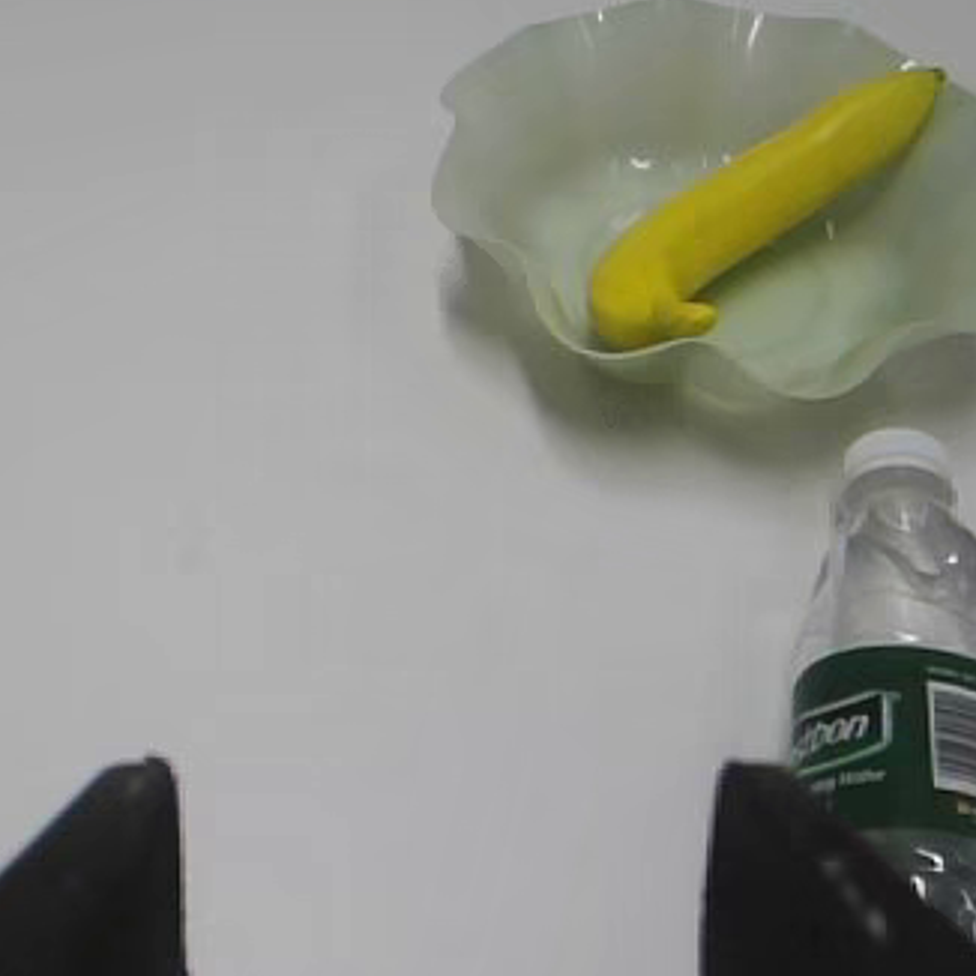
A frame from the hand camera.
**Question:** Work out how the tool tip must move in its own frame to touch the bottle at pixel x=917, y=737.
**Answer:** Shift 11.2 cm right, 10.0 cm down and 19.3 cm forward.

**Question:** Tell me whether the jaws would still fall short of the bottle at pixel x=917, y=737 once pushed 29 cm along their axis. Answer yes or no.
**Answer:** No

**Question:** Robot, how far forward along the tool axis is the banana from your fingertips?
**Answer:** 42.9 cm along the approach axis.

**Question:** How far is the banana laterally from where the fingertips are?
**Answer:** Roughly 13.0 cm right.

